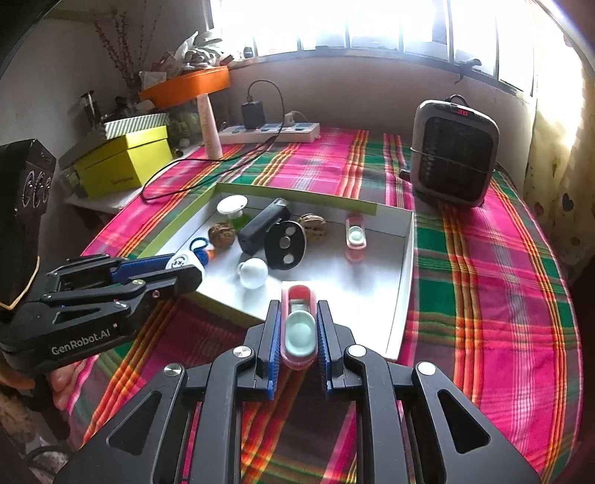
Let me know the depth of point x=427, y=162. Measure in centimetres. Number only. 23.9
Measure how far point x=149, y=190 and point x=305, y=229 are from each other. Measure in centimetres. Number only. 36.2
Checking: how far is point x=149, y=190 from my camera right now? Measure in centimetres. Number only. 38.3
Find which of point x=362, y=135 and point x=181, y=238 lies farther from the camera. point x=362, y=135
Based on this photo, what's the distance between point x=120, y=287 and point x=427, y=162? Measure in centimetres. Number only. 32.6
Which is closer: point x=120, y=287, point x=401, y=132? point x=120, y=287
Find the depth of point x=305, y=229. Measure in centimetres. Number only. 21.3
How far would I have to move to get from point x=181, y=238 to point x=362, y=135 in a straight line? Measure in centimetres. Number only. 43.7
